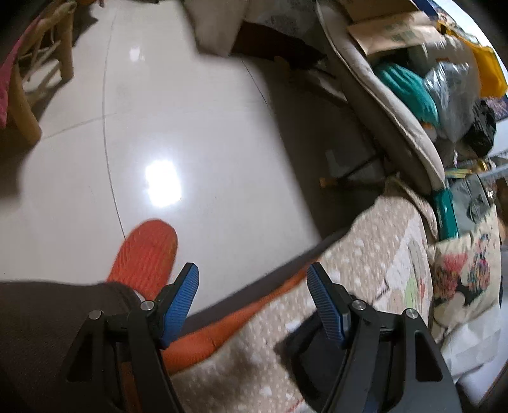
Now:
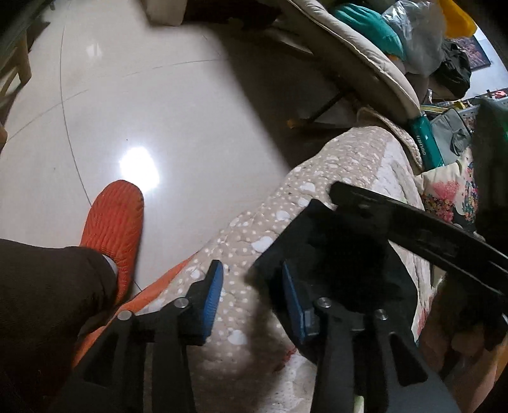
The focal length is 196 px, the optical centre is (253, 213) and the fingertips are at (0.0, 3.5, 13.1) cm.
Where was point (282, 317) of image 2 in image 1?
[298, 378]
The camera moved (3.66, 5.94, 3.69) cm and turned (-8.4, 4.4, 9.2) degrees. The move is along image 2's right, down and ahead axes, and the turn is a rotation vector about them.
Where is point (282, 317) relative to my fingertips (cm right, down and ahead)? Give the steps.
Same point in image 1: (298, 378)
Lens distortion: too large to triangulate
Depth by eye ≈ 12.9 cm
Right of the camera ≈ 2.1 cm
Down from the camera ≈ 7.6 cm
Offset = (right, down, depth) − fingertips = (2.1, 7.6, 12.9) − (0.0, 3.5, 13.1) = (2.1, 4.1, -0.2) cm
Between the fingers? no
